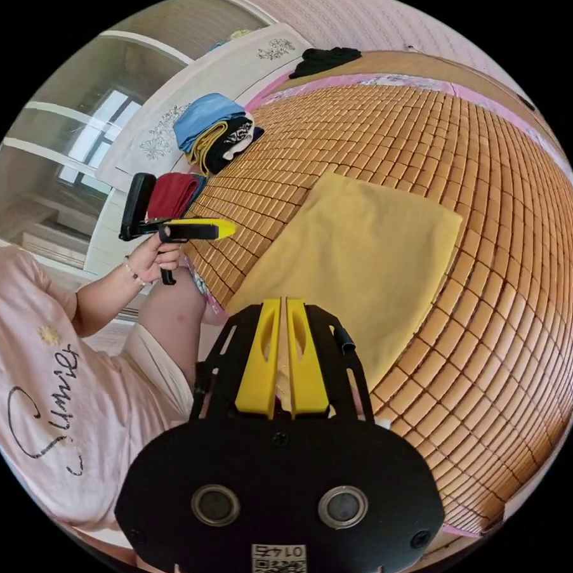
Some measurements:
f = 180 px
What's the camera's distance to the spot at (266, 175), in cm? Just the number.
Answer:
40.6
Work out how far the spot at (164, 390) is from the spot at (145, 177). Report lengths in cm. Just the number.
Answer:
40.3
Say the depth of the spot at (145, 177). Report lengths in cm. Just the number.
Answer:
17.9
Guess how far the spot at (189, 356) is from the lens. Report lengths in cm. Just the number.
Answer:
40.6
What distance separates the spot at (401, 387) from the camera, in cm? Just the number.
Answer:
15.7
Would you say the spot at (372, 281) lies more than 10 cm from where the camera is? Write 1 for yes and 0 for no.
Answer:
1
